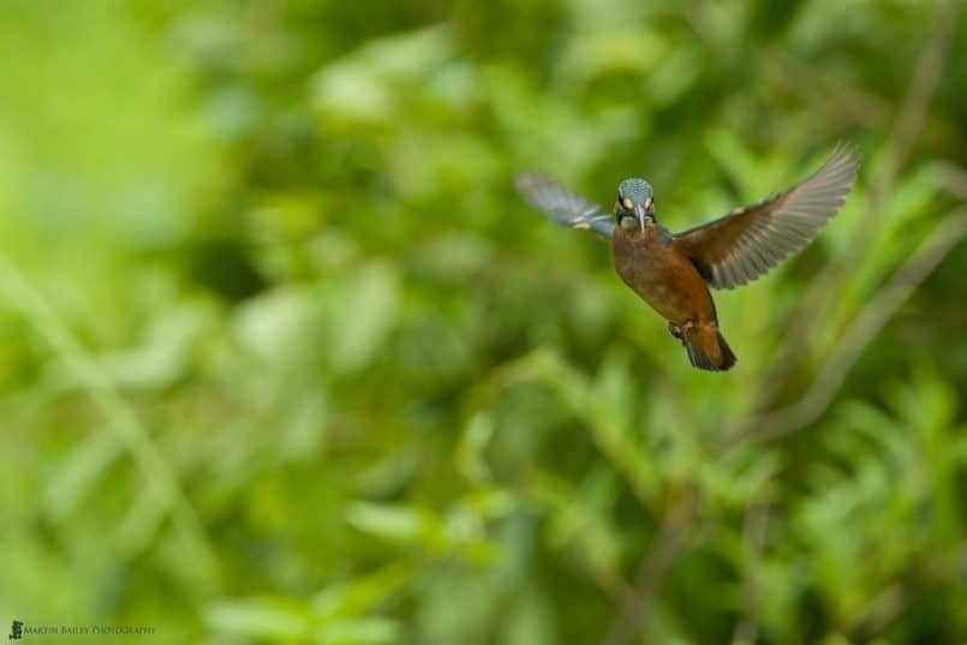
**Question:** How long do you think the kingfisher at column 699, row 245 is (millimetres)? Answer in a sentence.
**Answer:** The estimate for the length of the kingfisher at column 699, row 245 is 225 millimetres.

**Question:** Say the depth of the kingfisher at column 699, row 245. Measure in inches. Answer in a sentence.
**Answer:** The camera is separated from the kingfisher at column 699, row 245 by 60 inches.

